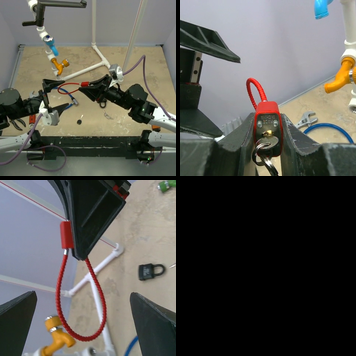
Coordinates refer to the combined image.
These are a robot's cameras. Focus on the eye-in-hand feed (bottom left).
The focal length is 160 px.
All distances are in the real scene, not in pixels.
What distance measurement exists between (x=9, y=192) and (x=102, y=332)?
0.783m

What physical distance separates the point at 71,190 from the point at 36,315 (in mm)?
714

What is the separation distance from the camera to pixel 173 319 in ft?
0.269

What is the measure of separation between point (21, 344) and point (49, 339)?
0.749 m

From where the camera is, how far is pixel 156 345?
0.287 feet

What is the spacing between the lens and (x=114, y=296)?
0.642 metres

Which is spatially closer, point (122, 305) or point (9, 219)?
point (122, 305)

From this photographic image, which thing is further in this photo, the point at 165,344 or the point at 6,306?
the point at 6,306

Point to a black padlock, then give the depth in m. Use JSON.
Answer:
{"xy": [150, 271], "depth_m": 0.524}

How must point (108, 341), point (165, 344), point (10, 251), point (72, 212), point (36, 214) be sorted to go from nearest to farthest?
point (165, 344)
point (72, 212)
point (108, 341)
point (10, 251)
point (36, 214)

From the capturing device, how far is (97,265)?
29.23 inches

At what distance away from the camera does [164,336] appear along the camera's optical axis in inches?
3.11

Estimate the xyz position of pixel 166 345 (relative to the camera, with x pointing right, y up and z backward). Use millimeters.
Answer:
(39, -39, -77)

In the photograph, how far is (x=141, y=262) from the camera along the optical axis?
59.3cm

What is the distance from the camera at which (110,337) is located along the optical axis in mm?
590

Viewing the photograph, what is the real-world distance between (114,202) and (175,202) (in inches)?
19.89

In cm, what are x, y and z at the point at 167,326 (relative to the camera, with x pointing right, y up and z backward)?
(3.9, -2.9, -7.6)

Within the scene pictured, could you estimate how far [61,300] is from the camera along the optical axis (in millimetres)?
860
